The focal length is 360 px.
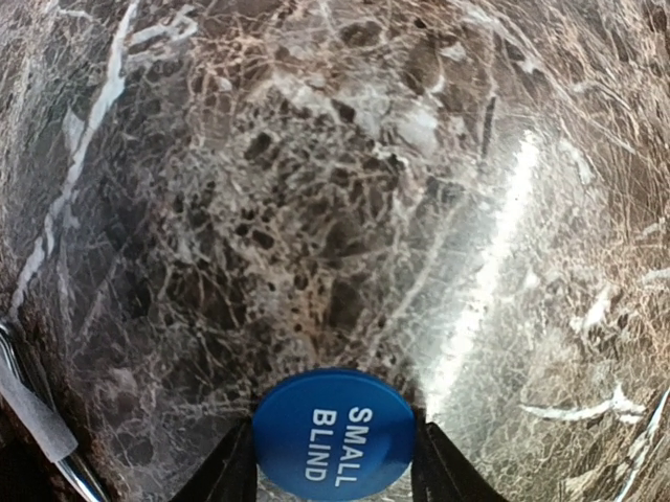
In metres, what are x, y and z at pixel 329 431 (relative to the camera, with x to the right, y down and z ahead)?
(0.001, 0.049, 0.090)

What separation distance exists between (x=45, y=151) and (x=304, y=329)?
94 millimetres

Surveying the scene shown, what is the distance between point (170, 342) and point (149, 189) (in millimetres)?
42

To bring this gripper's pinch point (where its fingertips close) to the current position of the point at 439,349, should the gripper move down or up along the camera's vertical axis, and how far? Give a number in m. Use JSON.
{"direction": "up", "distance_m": 0.028}

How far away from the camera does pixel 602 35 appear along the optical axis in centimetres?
7.7

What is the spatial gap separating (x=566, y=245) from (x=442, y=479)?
0.072m

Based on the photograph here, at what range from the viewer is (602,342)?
0.093 m

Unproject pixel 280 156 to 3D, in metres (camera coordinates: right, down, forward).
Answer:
(-0.011, -0.023, 0.084)

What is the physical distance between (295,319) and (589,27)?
0.129 meters

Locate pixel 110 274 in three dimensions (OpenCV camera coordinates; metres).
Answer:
(-0.060, 0.006, 0.088)

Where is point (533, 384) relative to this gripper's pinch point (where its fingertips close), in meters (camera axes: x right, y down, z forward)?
(0.062, -0.013, 0.002)

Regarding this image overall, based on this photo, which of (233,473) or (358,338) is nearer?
(233,473)

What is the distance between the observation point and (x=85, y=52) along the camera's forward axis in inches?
3.10

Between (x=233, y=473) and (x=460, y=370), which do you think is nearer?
(x=233, y=473)

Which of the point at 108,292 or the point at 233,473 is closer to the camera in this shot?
the point at 233,473

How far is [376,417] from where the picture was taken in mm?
90

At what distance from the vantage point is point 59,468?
86 mm

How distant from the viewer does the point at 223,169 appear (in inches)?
3.33

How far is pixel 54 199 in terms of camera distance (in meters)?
0.085

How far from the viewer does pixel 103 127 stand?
0.082 metres

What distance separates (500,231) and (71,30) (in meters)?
0.141

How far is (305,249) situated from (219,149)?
33 millimetres

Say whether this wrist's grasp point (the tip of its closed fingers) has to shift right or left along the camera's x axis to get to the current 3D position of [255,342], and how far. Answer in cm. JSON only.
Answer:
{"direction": "left", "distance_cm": 2.1}

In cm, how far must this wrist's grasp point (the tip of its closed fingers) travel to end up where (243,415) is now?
2.7

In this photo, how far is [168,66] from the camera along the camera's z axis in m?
0.080
